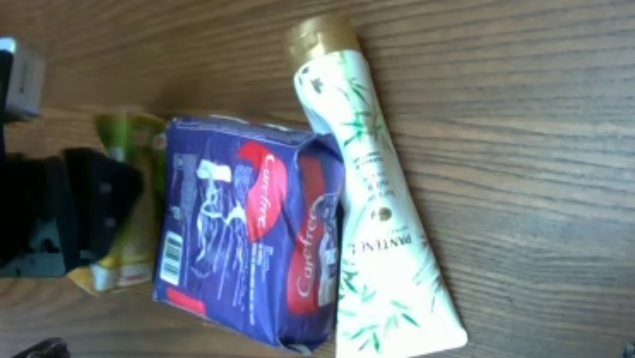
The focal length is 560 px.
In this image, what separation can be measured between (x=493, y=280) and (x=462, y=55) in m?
0.138

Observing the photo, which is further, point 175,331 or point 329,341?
point 175,331

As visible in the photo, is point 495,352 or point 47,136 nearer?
point 495,352

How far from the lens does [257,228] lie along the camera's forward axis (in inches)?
12.65

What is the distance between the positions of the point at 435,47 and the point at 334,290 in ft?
0.542

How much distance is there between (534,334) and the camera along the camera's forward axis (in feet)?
1.011

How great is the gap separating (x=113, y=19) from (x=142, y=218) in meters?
0.210

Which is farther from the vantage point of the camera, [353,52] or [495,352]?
[353,52]

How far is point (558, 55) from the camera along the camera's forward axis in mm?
313

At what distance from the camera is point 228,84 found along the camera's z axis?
42.7 centimetres

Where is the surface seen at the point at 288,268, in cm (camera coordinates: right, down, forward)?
(-1.6, 5.0, 31.5)

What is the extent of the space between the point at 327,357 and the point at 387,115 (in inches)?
6.45

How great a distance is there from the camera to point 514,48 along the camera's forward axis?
1.069 feet

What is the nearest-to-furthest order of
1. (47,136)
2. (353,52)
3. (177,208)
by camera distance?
(353,52) → (177,208) → (47,136)

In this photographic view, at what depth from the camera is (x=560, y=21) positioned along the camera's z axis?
314mm

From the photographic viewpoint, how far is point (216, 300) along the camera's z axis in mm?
343

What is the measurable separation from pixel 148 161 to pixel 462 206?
8.74 inches

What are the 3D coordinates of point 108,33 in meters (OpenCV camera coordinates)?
(-0.185, -0.130, 0.498)

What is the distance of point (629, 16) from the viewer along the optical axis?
0.297 metres

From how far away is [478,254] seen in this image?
1.072 feet

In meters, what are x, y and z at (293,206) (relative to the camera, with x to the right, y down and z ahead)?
(-0.013, 0.015, 0.312)

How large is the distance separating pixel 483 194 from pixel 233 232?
0.150 meters

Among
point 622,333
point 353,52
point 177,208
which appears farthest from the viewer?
point 177,208
